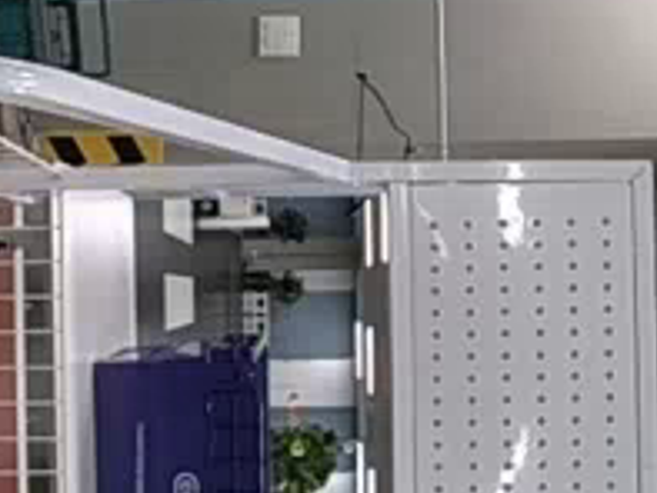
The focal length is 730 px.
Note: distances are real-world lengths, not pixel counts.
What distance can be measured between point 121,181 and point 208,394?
2.867 feet

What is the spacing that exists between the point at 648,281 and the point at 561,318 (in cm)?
6.8

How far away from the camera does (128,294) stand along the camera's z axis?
63.32 inches

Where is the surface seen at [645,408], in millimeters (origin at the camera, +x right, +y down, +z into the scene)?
(228, 119, 547)

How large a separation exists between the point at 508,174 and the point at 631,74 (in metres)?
1.929

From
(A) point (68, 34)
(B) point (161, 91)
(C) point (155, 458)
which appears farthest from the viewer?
(B) point (161, 91)

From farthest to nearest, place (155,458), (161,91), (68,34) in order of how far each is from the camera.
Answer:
(161,91), (68,34), (155,458)

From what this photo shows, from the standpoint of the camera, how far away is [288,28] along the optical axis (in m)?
2.243

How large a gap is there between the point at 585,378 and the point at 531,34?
6.239 ft

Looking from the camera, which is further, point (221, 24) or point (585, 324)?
point (221, 24)

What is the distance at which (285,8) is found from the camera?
2.249 m

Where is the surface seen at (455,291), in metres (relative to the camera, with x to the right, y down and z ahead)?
(0.090, 0.034, 0.540)

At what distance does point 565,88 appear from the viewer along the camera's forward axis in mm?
2254

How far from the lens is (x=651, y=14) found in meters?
2.284

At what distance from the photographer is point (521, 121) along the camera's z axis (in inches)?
88.20

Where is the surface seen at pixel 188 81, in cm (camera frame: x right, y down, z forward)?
(-43.5, -50.5, 221.7)

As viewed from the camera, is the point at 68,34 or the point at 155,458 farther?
the point at 68,34

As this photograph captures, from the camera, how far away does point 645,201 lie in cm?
55.6

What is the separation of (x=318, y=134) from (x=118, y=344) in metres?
1.002

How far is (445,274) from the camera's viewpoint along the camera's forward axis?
540 millimetres

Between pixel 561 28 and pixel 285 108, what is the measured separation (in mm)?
847

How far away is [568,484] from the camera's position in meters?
0.540

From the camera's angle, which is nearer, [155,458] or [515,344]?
[515,344]
